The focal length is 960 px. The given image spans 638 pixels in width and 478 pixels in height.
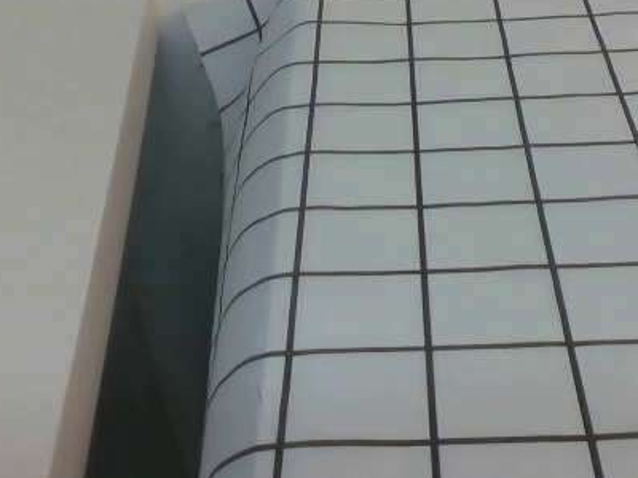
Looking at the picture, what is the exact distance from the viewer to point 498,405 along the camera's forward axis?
33.3 centimetres

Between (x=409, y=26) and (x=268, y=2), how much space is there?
0.323ft

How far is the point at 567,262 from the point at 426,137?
0.350ft

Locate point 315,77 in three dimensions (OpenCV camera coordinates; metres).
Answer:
(-0.002, -0.086, 0.510)

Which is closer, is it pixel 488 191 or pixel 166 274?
pixel 488 191

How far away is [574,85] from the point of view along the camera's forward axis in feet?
1.60

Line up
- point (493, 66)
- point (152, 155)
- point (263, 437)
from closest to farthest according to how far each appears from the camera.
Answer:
point (263, 437)
point (493, 66)
point (152, 155)

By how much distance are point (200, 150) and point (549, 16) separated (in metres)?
0.24

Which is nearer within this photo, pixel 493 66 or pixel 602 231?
pixel 602 231

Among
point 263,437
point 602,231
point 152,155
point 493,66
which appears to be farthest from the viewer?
point 152,155

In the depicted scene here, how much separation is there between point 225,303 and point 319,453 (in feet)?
0.33

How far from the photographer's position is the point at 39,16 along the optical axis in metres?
0.58

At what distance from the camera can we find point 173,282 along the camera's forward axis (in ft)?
2.32

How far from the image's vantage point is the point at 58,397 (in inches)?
14.14

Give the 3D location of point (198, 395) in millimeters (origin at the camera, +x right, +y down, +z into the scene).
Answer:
(-94, 124, 767)

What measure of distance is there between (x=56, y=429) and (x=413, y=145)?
0.21 m

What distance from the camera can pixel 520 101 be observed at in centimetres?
47.9

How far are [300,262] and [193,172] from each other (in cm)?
26.8

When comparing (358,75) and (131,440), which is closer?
(358,75)

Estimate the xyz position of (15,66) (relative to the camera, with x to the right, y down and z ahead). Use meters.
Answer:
(-0.166, -0.095, 0.542)

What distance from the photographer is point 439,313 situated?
0.37 metres

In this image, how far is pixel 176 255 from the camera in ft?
2.27

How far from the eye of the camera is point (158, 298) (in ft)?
2.35
